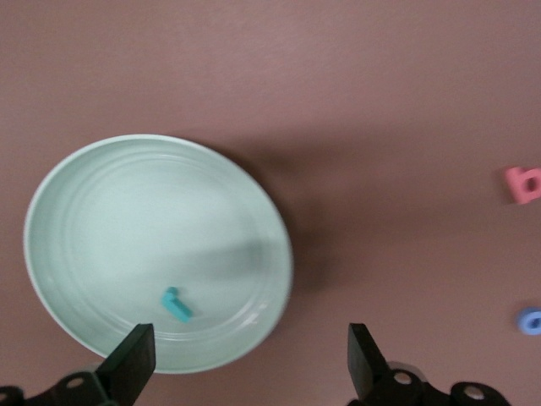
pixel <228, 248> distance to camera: 10 in
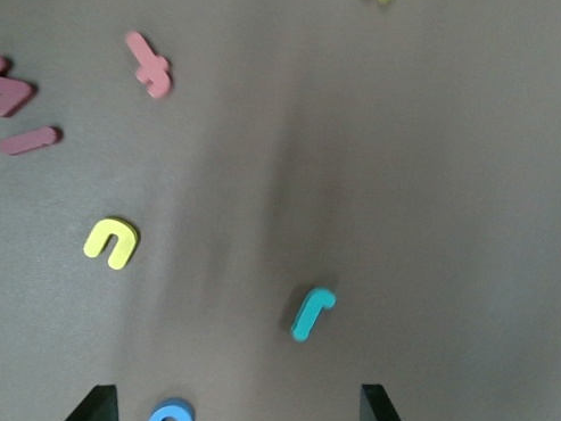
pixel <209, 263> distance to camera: 10 in
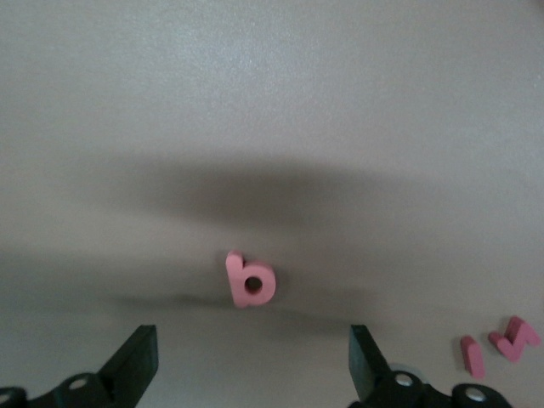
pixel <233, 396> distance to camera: 8 in
